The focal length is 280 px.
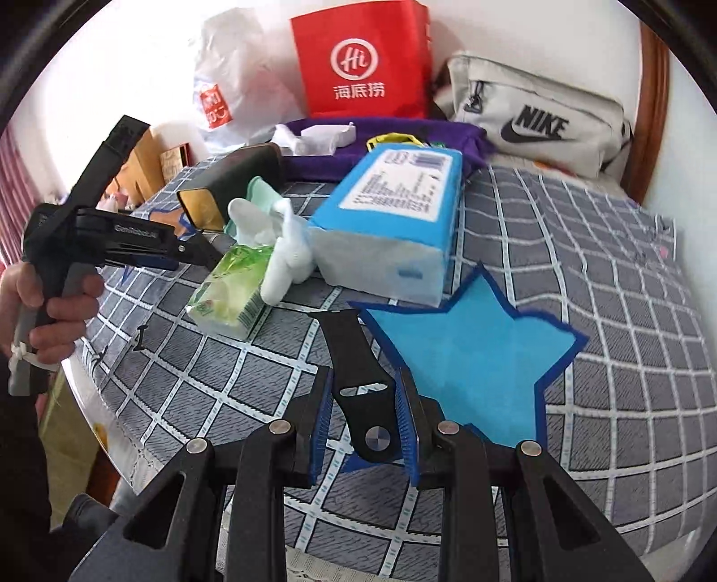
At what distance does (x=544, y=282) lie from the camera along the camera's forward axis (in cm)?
17.8

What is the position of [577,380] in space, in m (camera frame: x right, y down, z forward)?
(0.135, 0.048, 0.131)

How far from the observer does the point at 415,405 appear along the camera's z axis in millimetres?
88

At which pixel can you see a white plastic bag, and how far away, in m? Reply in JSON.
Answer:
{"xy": [229, 90], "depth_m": 0.349}

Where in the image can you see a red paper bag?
[359, 63]

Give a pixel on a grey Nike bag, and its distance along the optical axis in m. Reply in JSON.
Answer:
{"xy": [538, 126], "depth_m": 0.304}

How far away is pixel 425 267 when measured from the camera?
0.529ft

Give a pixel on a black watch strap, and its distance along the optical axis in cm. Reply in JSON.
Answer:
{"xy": [354, 358], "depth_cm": 13.4}

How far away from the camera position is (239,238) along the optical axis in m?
0.228

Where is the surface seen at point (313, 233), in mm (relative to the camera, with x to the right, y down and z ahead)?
(-33, -46, 171)

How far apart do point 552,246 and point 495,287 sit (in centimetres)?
7.7

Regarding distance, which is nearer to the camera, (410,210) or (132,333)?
(410,210)

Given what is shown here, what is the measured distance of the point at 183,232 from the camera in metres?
0.298

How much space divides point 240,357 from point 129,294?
0.201m

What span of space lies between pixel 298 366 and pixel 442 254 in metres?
0.110

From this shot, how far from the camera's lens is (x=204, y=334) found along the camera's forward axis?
0.622 ft

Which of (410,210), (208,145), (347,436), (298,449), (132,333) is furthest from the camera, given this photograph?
(208,145)

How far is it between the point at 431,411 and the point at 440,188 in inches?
6.11

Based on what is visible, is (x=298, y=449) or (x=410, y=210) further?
(x=410, y=210)

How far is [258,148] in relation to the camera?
289 millimetres

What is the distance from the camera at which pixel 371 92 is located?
38.2cm
